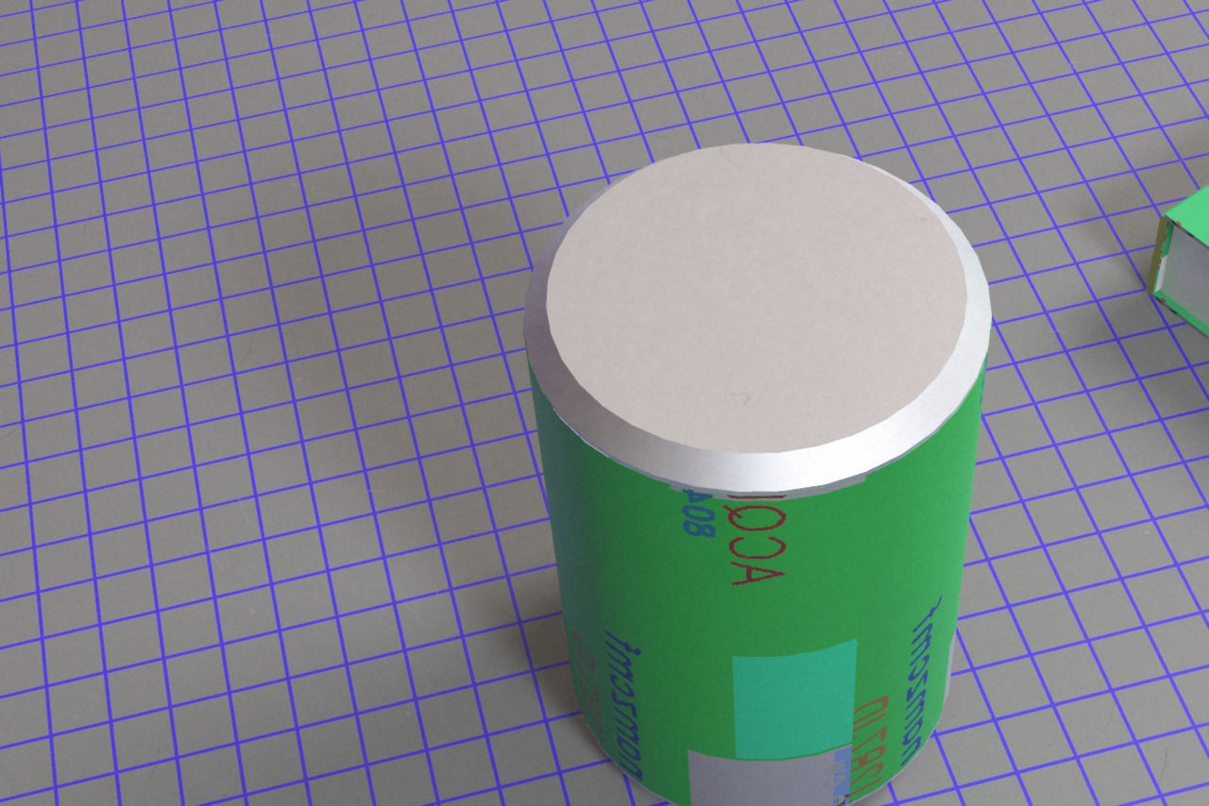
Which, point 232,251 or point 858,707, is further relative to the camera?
point 232,251

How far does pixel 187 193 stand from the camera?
1.684 ft

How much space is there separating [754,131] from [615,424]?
0.210 meters

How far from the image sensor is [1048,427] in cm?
45.1

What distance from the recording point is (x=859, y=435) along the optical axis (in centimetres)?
31.4

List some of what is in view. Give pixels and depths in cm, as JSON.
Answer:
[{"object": "can", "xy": [759, 467], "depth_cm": 31.3}]

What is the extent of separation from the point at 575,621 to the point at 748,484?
74mm

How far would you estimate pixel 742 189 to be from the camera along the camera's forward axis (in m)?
0.347

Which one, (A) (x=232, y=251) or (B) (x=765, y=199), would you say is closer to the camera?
(B) (x=765, y=199)

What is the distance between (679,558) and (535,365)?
1.48 inches

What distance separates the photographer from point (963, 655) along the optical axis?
16.40 inches

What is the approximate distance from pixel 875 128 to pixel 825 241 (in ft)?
0.593

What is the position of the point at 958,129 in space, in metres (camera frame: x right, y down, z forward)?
(0.085, -0.066, 0.510)

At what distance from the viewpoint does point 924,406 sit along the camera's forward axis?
12.51 inches

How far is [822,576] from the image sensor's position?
33.1cm

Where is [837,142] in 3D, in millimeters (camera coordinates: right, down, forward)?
(56, -63, 510)

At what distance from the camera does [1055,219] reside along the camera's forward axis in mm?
489

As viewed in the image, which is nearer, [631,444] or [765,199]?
[631,444]
